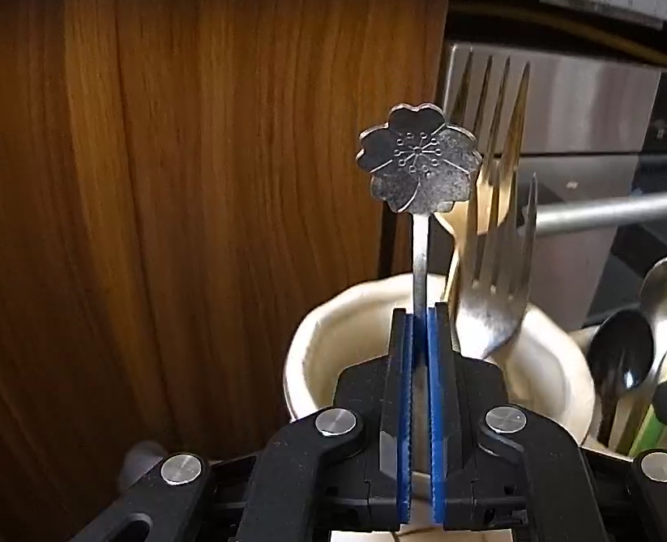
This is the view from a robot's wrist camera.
(1) Need depth of point (262, 91) from the camera. Tell me briefly.
Solution: 25.7 centimetres, roughly.
(2) Which object has the greater depth, point (629, 1) or point (620, 141)? Tell me briefly.
Solution: The farther one is point (620, 141).
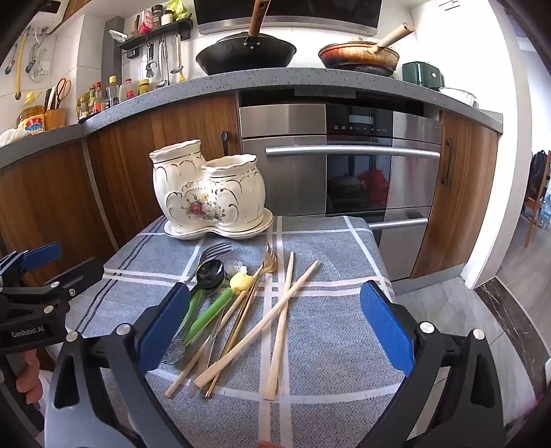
(3) Need depth of point (280, 251) from the camera. Tell me briefly.
Solution: 29.2 centimetres, roughly.
(4) Which object has the greater depth, point (335, 251) or point (271, 228)? Tell me briefly.
Solution: The farther one is point (271, 228).
